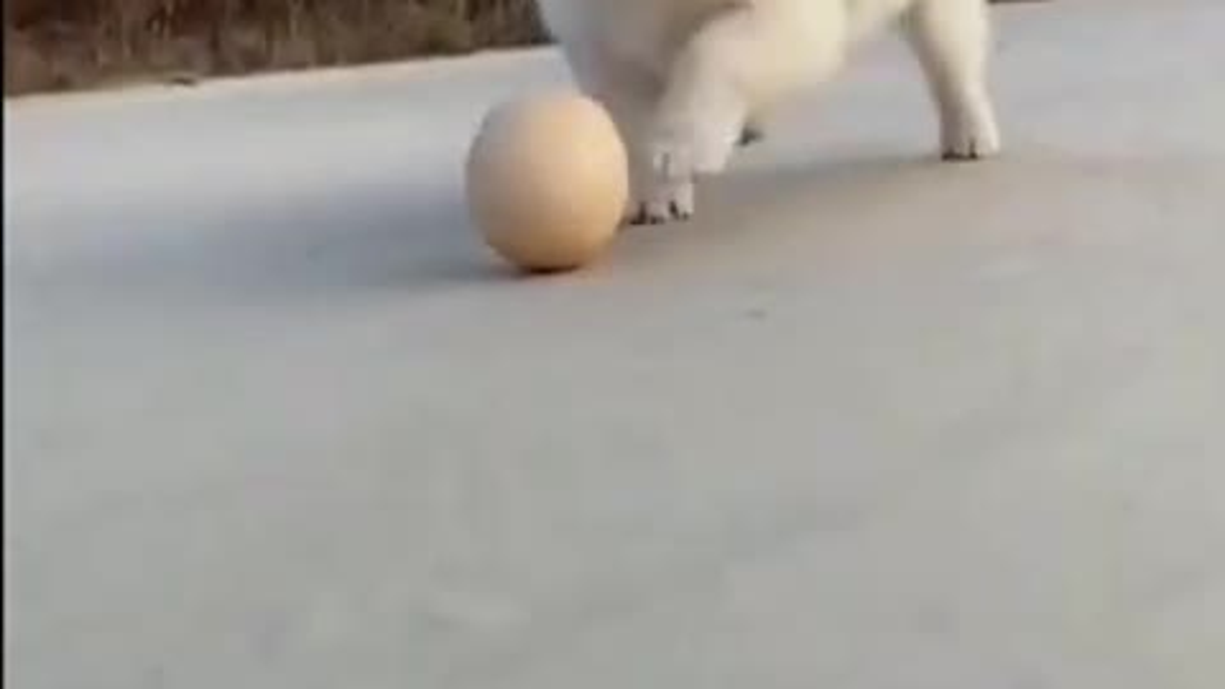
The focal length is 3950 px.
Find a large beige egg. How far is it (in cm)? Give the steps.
Pixel: (547, 179)
Edge pixels: (544, 269), (549, 95)
Span in the image = sqrt((549 - 544)^2 + (269 - 95)^2) = 174 px
Real span ≈ 13.5 cm
Distance from the camera = focal length * real span / span in the image = 3950 * 13.5 / 174 = 306.5 cm
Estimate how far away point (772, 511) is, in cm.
241.7
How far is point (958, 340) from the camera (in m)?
2.81
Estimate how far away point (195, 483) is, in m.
2.51
